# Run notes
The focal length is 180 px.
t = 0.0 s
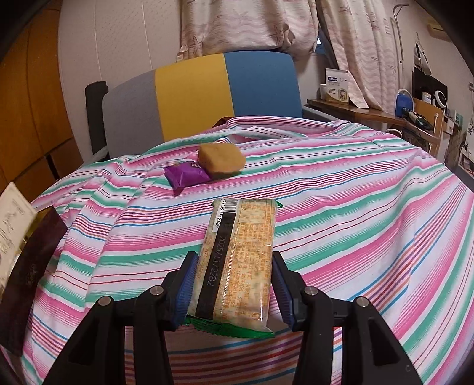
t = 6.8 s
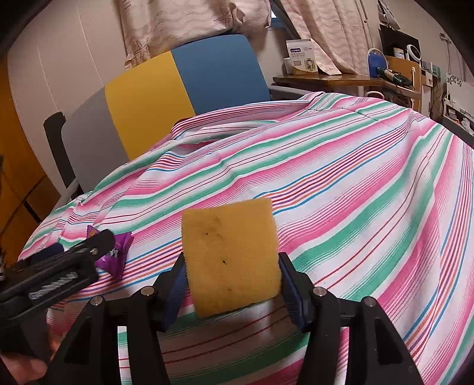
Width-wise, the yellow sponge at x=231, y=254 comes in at 5.5 centimetres.
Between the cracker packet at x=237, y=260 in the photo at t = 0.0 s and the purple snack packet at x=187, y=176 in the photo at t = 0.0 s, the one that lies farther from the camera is the purple snack packet.
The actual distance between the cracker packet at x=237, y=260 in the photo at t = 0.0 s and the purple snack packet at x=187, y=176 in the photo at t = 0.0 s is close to 17.9 centimetres.
